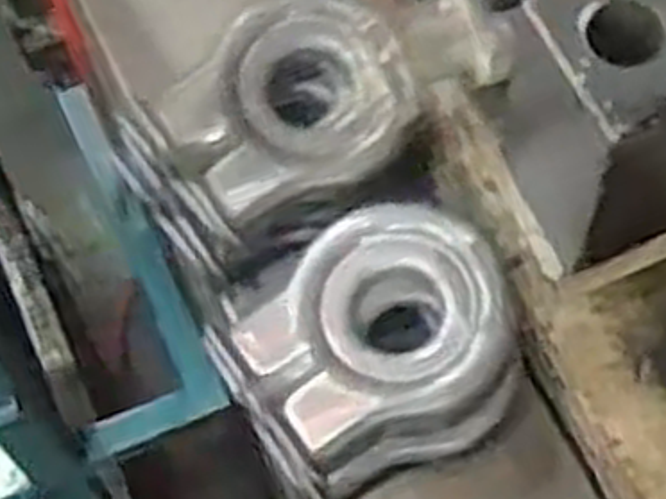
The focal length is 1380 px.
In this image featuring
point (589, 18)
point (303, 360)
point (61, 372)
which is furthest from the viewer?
point (61, 372)

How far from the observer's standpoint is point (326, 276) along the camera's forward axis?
1.966 feet

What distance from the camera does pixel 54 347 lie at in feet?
5.31

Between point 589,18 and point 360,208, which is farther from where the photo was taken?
point 360,208

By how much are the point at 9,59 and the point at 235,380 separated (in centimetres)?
141.5

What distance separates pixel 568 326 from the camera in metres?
0.61

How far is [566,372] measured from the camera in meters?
0.60

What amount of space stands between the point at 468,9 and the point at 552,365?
0.17m

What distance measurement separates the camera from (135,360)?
1758mm

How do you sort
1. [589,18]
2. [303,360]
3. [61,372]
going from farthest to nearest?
[61,372] → [303,360] → [589,18]

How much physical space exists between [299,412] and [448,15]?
173mm

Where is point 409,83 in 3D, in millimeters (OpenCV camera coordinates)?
(28, -63, 520)

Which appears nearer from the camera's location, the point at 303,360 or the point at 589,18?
the point at 589,18

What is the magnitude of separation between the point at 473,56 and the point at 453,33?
0.48 inches

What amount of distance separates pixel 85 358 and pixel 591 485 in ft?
3.81

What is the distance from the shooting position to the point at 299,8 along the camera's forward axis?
62.7cm

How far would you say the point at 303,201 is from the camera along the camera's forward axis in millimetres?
623

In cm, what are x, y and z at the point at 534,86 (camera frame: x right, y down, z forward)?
(8.6, -7.0, 59.7)

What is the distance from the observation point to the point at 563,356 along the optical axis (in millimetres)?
606

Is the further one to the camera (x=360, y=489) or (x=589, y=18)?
(x=360, y=489)

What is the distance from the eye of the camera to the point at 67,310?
1.70m

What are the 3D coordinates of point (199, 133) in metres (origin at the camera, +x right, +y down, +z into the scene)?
(-0.058, -0.051, 0.604)

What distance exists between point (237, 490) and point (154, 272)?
1.433 feet
